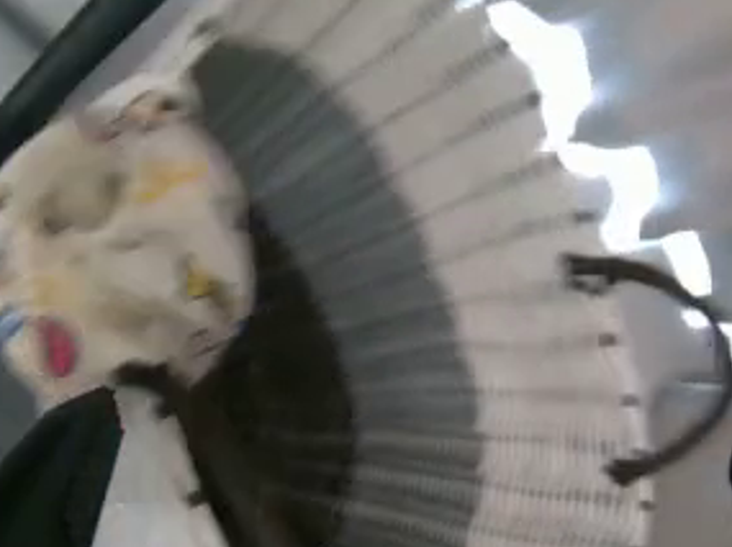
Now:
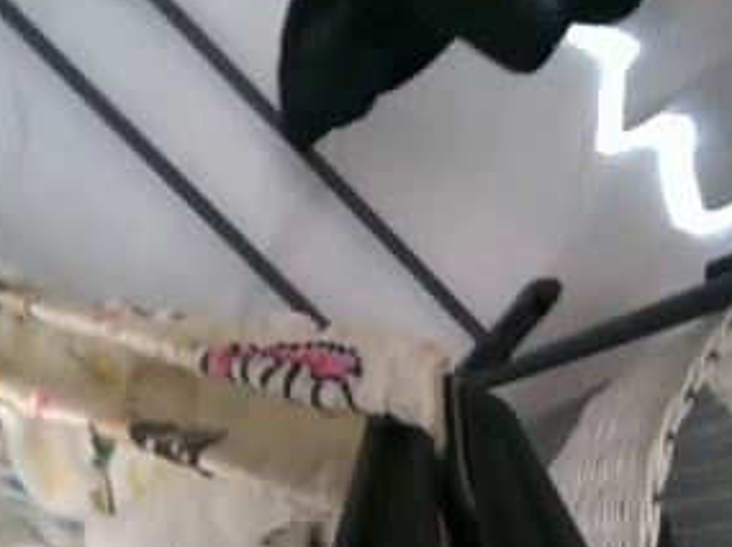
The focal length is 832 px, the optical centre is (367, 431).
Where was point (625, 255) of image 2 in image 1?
out of view
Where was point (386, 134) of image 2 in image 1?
out of view
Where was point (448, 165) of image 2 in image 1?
out of view
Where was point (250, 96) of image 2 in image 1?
out of view
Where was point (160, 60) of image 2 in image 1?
out of view
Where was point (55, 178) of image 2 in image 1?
out of view
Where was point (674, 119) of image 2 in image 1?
out of view
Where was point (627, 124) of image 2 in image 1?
out of view
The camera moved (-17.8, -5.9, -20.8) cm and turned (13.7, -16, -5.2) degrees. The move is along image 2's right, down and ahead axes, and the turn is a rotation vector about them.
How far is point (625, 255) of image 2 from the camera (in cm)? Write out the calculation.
Same point in image 1: out of view, so can't triangulate
Depth by eye ~ 111.7 cm
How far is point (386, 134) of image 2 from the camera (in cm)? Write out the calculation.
Same point in image 1: out of view, so can't triangulate
Depth by eye ~ 101.4 cm
